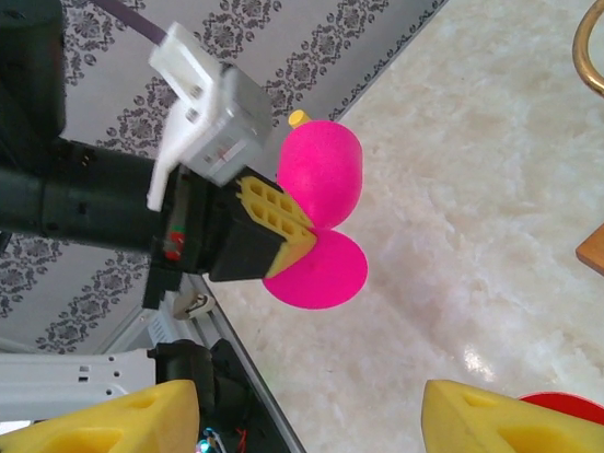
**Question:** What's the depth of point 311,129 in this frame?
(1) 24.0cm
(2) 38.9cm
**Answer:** (2) 38.9cm

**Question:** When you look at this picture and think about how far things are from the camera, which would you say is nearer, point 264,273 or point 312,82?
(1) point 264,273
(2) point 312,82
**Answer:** (1) point 264,273

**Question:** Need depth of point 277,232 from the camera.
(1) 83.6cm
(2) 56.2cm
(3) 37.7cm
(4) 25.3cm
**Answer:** (4) 25.3cm

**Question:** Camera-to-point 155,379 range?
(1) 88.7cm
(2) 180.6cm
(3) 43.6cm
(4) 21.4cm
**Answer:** (3) 43.6cm

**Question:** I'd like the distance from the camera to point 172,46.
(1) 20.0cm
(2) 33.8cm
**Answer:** (1) 20.0cm

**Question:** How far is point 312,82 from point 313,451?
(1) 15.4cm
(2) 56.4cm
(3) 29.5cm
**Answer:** (2) 56.4cm

